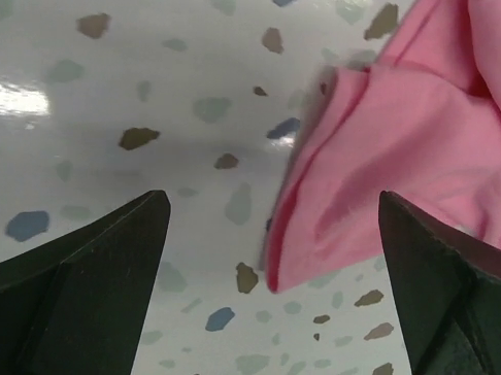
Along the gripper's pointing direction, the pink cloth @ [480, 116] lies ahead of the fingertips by 49 millimetres.
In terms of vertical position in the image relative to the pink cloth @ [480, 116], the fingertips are further down.
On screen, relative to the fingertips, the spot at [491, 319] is lower.
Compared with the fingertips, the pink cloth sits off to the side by 95 millimetres right.
